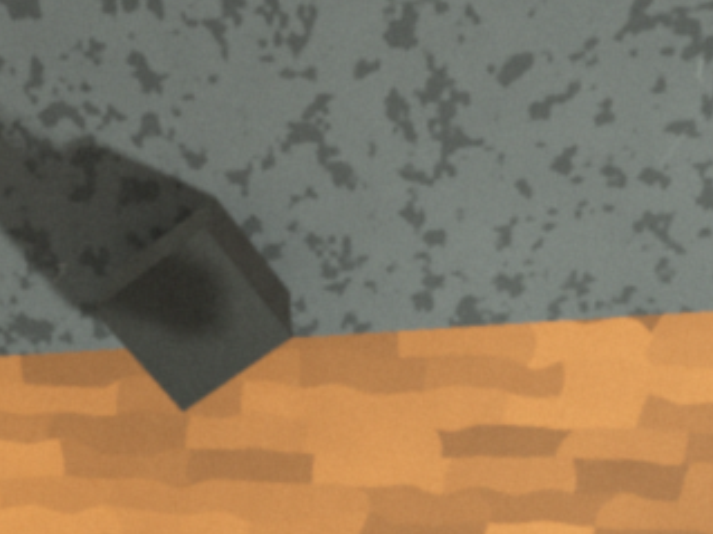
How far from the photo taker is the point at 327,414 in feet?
0.61

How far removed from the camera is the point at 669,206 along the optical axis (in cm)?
17.5

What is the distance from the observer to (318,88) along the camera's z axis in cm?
16.0

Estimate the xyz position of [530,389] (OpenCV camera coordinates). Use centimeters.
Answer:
(4.1, 3.0, 18.8)

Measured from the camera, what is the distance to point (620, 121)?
169mm

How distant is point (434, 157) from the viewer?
167 mm

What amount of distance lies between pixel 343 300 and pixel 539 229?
1.81 inches

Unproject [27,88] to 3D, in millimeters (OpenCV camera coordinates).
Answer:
(-67, -36, 154)

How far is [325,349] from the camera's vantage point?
0.18 m

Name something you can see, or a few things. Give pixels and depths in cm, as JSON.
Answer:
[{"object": "cube", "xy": [197, 307], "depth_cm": 14.3}]

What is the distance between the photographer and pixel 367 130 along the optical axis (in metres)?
0.16

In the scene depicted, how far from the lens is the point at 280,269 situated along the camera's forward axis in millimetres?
171
